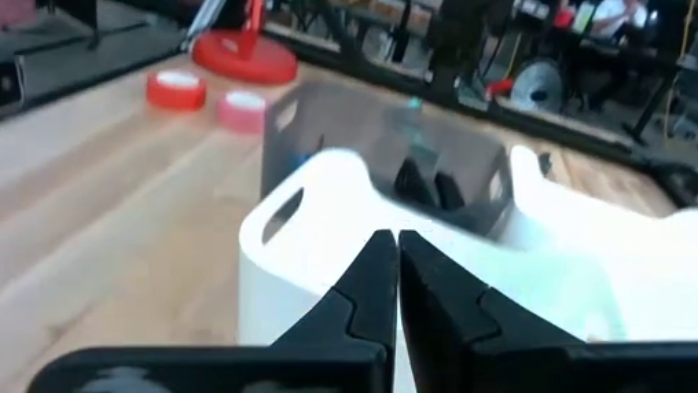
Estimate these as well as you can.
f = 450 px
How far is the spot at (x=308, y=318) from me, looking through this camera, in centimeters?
About 6.6 centimeters.
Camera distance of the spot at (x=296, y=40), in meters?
About 0.769 meters.
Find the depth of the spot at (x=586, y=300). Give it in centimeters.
About 26.9 centimeters.
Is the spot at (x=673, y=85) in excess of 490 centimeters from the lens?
No.
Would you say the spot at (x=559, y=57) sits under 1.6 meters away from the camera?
No.
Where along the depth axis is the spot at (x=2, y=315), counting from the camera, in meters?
About 0.237 meters.
